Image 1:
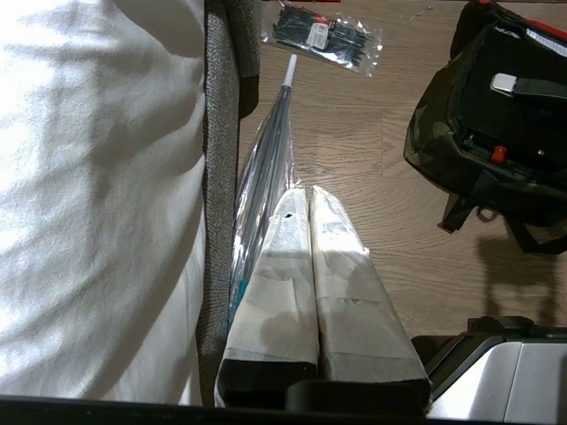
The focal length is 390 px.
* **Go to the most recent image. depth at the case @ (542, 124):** 57.4 centimeters
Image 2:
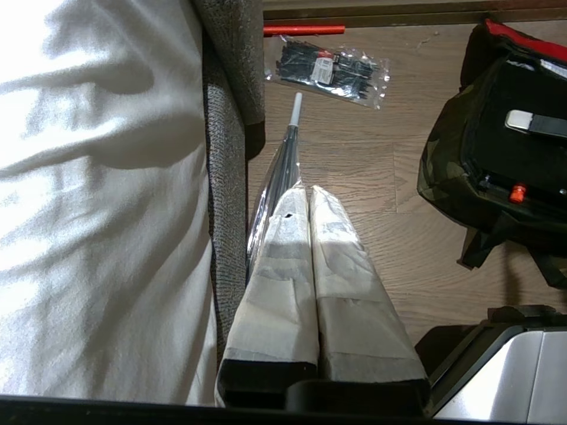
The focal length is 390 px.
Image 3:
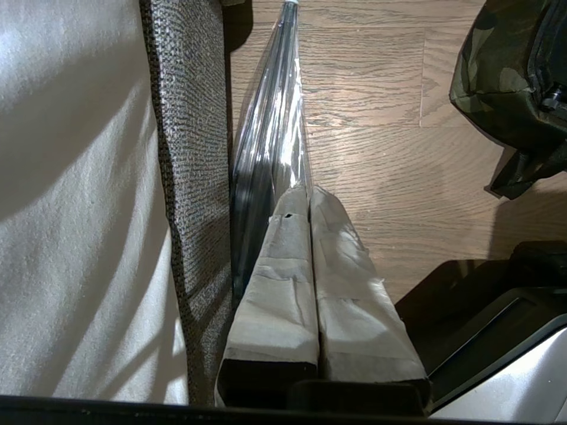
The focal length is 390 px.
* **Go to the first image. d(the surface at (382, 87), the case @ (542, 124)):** 28.6 centimeters
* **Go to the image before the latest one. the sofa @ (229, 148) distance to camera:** 45.2 centimeters
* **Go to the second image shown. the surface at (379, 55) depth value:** 74.8 centimeters
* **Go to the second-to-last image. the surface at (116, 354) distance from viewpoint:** 18.5 centimeters
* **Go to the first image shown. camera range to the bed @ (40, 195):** 14.5 centimeters
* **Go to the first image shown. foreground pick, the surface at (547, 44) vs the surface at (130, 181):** the surface at (130, 181)
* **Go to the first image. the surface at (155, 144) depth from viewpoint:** 24.4 centimeters
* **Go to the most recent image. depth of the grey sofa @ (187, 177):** 27.4 centimeters
